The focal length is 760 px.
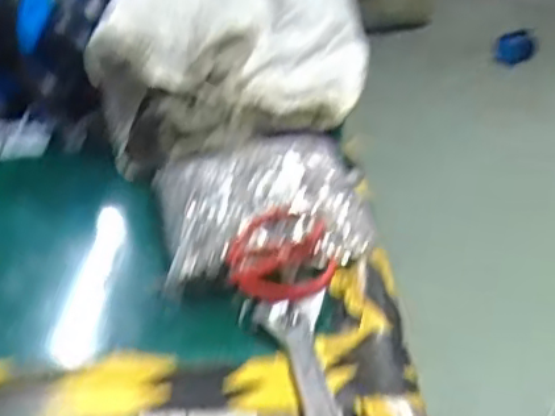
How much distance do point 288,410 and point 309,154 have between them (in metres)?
0.36

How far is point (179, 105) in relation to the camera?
0.97 meters

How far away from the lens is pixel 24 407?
0.66m

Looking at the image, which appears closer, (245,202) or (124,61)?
(245,202)

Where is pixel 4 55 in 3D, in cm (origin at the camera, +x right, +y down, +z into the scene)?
(-41.2, -23.0, 113.4)

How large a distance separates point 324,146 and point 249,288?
273 millimetres

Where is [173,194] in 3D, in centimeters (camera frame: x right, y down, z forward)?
(-12.4, -1.7, 90.2)

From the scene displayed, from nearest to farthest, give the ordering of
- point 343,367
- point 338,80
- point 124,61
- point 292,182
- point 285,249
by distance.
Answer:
1. point 343,367
2. point 285,249
3. point 292,182
4. point 124,61
5. point 338,80

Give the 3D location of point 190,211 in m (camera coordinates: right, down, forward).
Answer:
(-0.096, 0.004, 0.836)

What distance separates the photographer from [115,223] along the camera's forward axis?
136.1cm

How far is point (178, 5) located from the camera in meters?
0.93

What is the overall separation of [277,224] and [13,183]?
532 millimetres

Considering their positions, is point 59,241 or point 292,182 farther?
point 59,241

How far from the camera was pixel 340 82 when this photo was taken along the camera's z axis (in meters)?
1.06

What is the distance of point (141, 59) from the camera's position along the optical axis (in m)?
0.96

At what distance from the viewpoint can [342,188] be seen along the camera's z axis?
34.20 inches

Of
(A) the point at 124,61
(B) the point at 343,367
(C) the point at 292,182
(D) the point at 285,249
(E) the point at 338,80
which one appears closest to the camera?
(B) the point at 343,367

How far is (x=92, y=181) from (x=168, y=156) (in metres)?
0.23

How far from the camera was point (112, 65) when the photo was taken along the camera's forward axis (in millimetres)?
982

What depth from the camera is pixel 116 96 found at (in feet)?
3.31

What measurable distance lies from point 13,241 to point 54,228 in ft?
0.19

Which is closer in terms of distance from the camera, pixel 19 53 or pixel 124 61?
pixel 124 61

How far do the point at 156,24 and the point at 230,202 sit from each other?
0.26 meters
